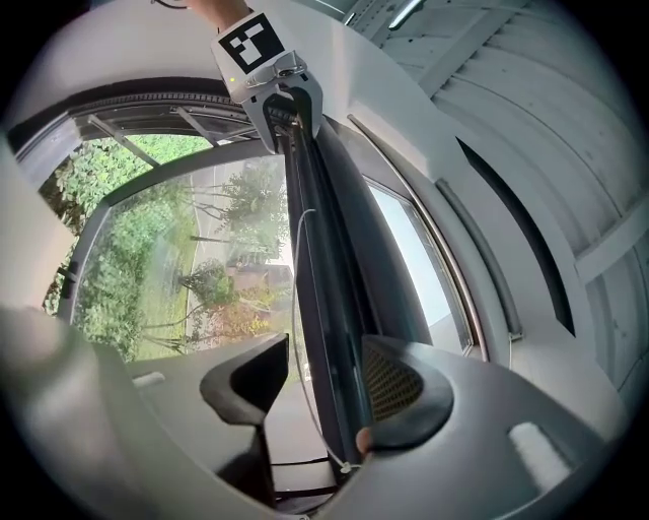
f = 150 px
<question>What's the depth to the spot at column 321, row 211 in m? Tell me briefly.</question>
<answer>It's about 0.162 metres away.</answer>
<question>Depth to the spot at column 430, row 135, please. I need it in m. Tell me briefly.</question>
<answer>Estimated at 0.399 metres.</answer>
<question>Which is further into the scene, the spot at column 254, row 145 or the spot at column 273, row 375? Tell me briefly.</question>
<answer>That would be the spot at column 254, row 145.</answer>
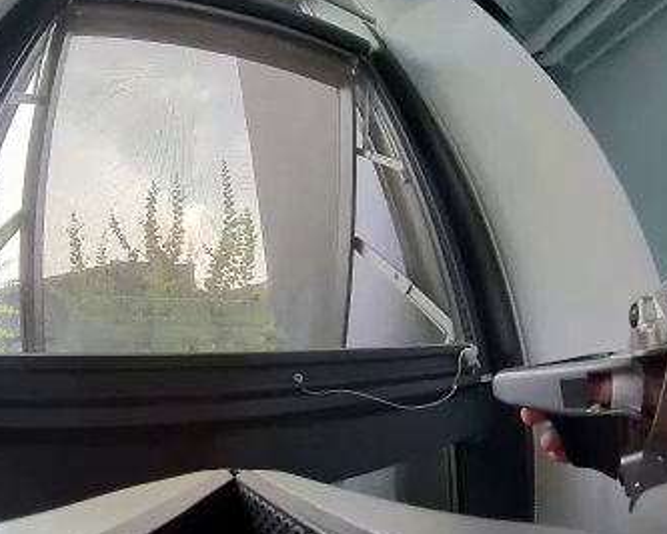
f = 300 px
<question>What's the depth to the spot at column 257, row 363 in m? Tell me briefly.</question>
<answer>It's about 0.255 metres away.</answer>
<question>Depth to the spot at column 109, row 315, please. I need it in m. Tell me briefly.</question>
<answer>Estimated at 0.454 metres.</answer>
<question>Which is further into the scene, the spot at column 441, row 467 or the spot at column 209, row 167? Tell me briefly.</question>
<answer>That would be the spot at column 209, row 167.</answer>
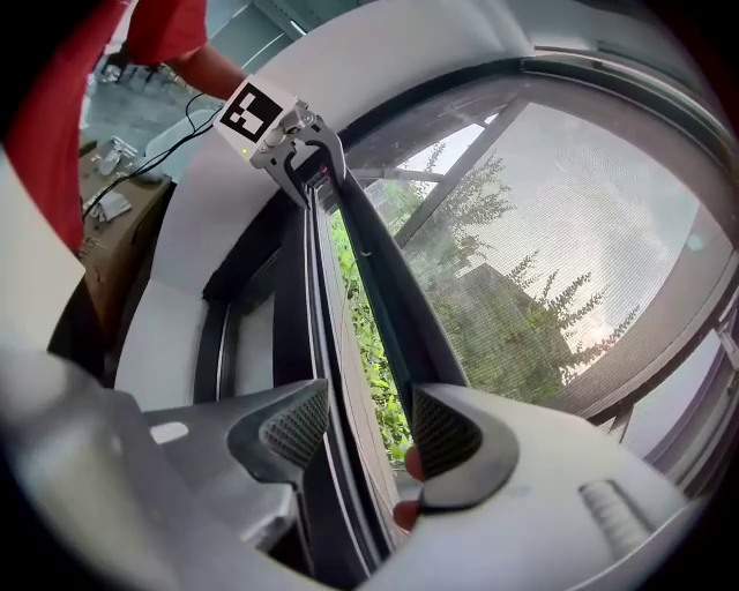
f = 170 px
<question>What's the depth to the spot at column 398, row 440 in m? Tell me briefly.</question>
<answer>It's about 0.340 metres away.</answer>
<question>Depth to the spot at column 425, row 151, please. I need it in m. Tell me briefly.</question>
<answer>Estimated at 0.402 metres.</answer>
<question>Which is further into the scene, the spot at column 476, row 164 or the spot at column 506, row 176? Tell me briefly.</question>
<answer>That would be the spot at column 476, row 164.</answer>
